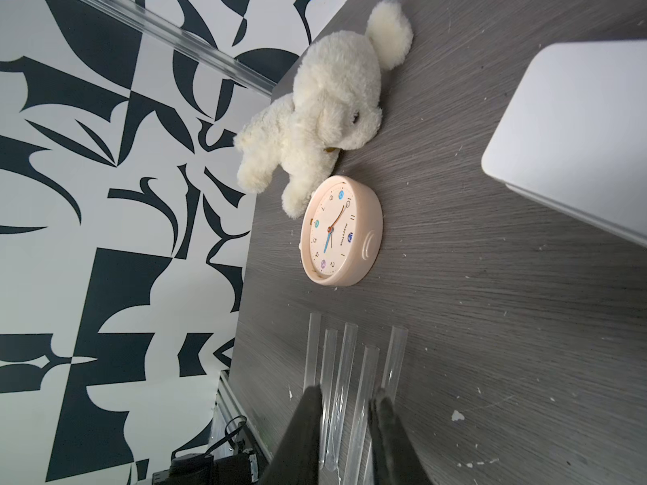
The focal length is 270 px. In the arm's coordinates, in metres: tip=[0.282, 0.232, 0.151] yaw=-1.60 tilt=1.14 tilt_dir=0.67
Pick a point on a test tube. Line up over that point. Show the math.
Test tube: at (350, 329)
Going straight down, the gripper lands at: (535, 373)
Error right in the image ≈ -0.180 m
Error up in the image ≈ 0.028 m
Image right, in the arm's axes = (cos(yaw), sin(yaw)) = (cos(-1.60), sin(-1.60)) = (-0.029, -1.000)
Image up, in the arm's axes = (-sin(yaw), cos(yaw)) = (1.000, -0.029)
Move = error right × image right + error up × image up = -0.180 × (-0.029, -1.000) + 0.028 × (1.000, -0.029) = (0.033, 0.179) m
New position = tip + move = (0.282, 0.232) + (0.033, 0.179) = (0.315, 0.411) m
Length of the move = √(0.033² + 0.179²) = 0.182 m
Lined up before moving (within 0.02 m)? 0.182 ≥ 0.02, so no
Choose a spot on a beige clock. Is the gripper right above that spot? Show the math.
Beige clock: at (342, 219)
Going straight down, the gripper lands at: (535, 373)
Error right in the image ≈ -0.151 m
Error up in the image ≈ 0.137 m
Image right, in the arm's axes = (cos(yaw), sin(yaw)) = (cos(-1.60), sin(-1.60)) = (-0.029, -1.000)
Image up, in the arm's axes = (-sin(yaw), cos(yaw)) = (1.000, -0.029)
Move = error right × image right + error up × image up = -0.151 × (-0.029, -1.000) + 0.137 × (1.000, -0.029) = (0.141, 0.147) m
New position = tip + move = (0.282, 0.232) + (0.141, 0.147) = (0.423, 0.379) m
Length of the move = √(0.141² + 0.147²) = 0.204 m
Lined up (within 0.02 m)? 0.204 ≥ 0.02, so no
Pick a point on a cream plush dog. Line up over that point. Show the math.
Cream plush dog: at (326, 118)
Going straight down, the gripper lands at: (535, 373)
Error right in the image ≈ -0.116 m
Error up in the image ≈ 0.217 m
Image right, in the arm's axes = (cos(yaw), sin(yaw)) = (cos(-1.60), sin(-1.60)) = (-0.029, -1.000)
Image up, in the arm's axes = (-sin(yaw), cos(yaw)) = (1.000, -0.029)
Move = error right × image right + error up × image up = -0.116 × (-0.029, -1.000) + 0.217 × (1.000, -0.029) = (0.220, 0.110) m
New position = tip + move = (0.282, 0.232) + (0.220, 0.110) = (0.502, 0.342) m
Length of the move = √(0.220² + 0.110²) = 0.246 m
Lined up before moving (within 0.02 m)? 0.246 ≥ 0.02, so no
